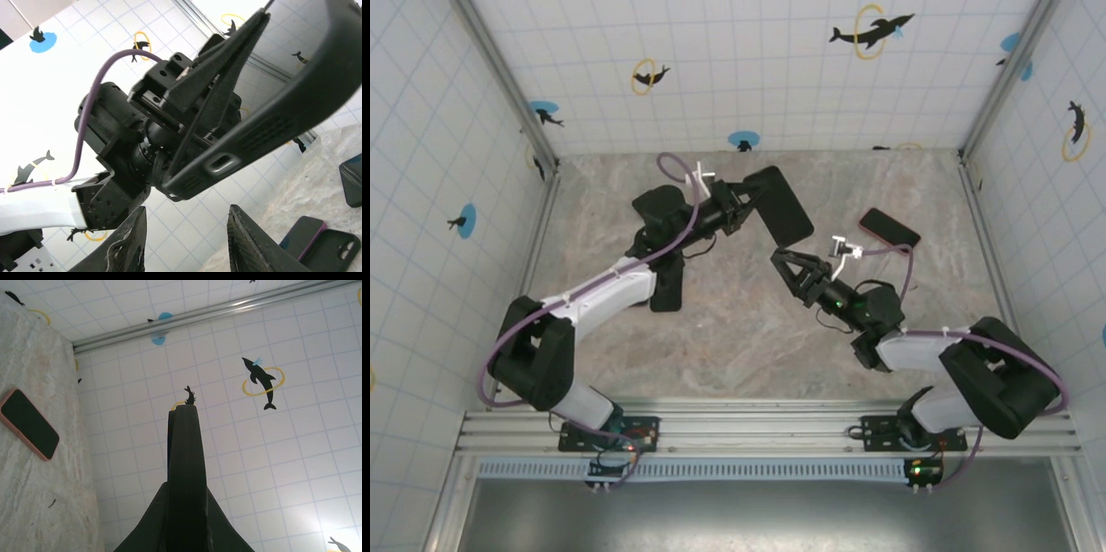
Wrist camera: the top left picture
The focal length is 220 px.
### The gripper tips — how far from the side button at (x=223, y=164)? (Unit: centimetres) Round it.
That's about 5 cm.

